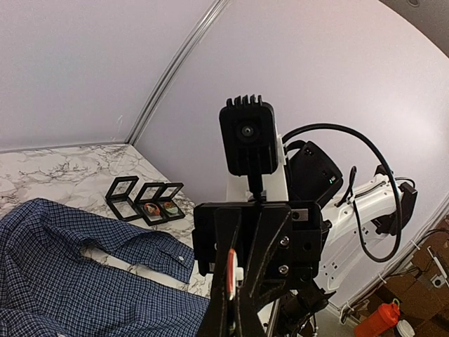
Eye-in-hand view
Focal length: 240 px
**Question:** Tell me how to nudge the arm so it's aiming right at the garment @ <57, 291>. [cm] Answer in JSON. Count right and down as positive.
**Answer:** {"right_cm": -25.9, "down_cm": 18.3}

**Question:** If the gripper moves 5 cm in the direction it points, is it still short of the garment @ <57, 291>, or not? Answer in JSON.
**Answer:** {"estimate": true}

